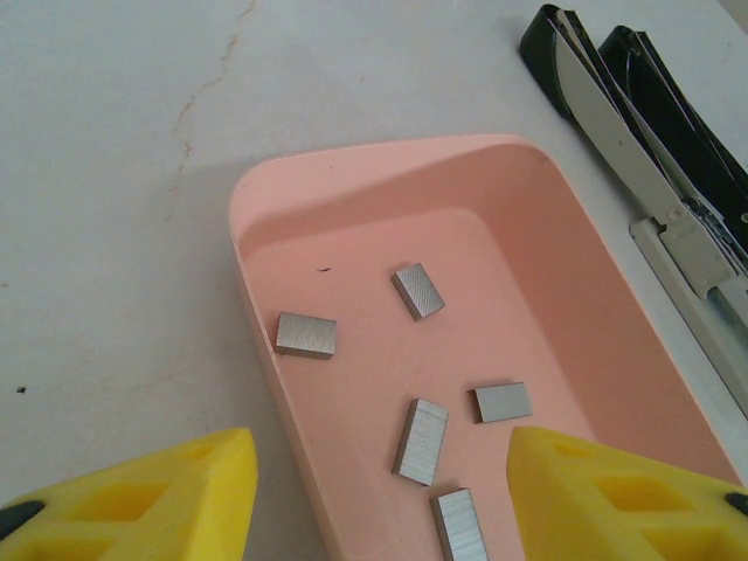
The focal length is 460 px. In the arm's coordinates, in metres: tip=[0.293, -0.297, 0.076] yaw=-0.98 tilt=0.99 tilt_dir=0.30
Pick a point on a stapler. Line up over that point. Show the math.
Stapler: at (655, 153)
Going straight down, the gripper lands at: (311, 473)
Offset right in the picture ≈ 0.174 m
Offset up in the picture ≈ 0.161 m
Picture right, in the arm's axes = (cos(yaw), sin(yaw)) = (cos(-0.98), sin(-0.98)) = (0.557, -0.830)
Picture up, in the arm's axes = (-sin(yaw), cos(yaw)) = (0.830, 0.557)
Move = offset right · picture right + offset up · picture up = 0.174 · (0.557, -0.830) + 0.161 · (0.830, 0.557) = (0.231, -0.055) m
Target = tip + move = (0.293, -0.297) + (0.231, -0.055) = (0.524, -0.352) m
Length of the move = √(0.231² + (-0.055)²) = 0.237 m
Lined up before the move (within 0.02 m)? 0.237 ≥ 0.02, so no
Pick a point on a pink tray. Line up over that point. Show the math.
Pink tray: at (251, 304)
Going straight down, the gripper lands at: (311, 473)
Offset right in the picture ≈ -0.028 m
Offset up in the picture ≈ 0.035 m
Picture right, in the arm's axes = (cos(yaw), sin(yaw)) = (cos(-0.98), sin(-0.98)) = (0.557, -0.830)
Picture up, in the arm's axes = (-sin(yaw), cos(yaw)) = (0.830, 0.557)
Move = offset right · picture right + offset up · picture up = -0.028 · (0.557, -0.830) + 0.035 · (0.830, 0.557) = (0.013, 0.043) m
Target = tip + move = (0.293, -0.297) + (0.013, 0.043) = (0.306, -0.254) m
Length of the move = √(0.013² + 0.043²) = 0.045 m
Lined up before the move (within 0.02 m)? 0.045 ≥ 0.02, so no
